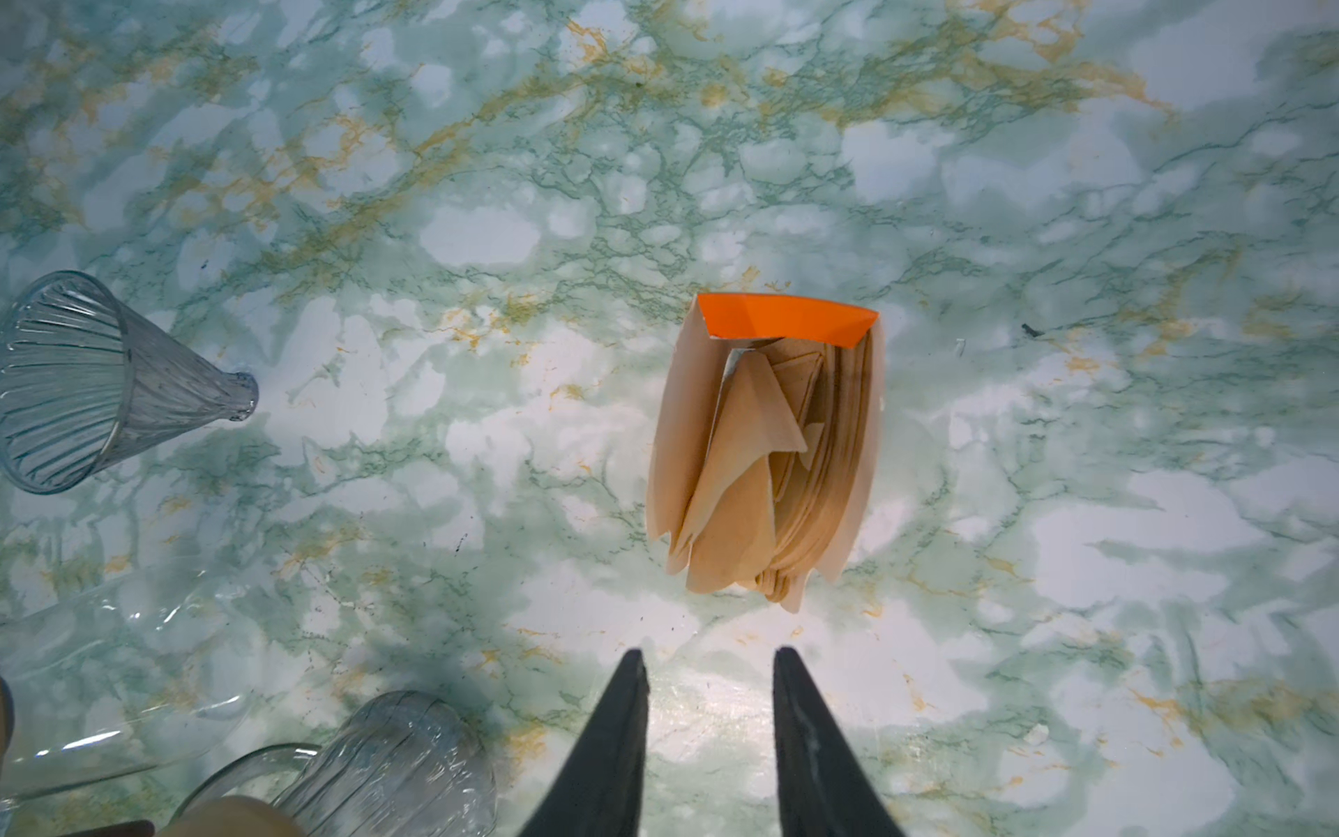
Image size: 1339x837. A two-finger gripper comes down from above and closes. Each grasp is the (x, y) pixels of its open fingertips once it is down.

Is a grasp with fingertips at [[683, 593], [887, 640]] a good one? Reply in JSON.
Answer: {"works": false, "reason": "slips"}

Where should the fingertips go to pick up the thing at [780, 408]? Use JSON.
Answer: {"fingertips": [[642, 463], [895, 511]]}

